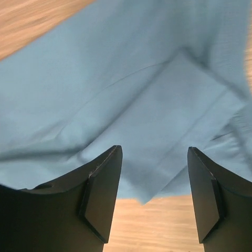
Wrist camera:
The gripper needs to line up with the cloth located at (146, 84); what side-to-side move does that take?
left by 1.1 cm

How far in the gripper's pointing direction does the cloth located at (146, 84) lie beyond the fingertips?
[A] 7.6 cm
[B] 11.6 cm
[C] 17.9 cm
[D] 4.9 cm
B

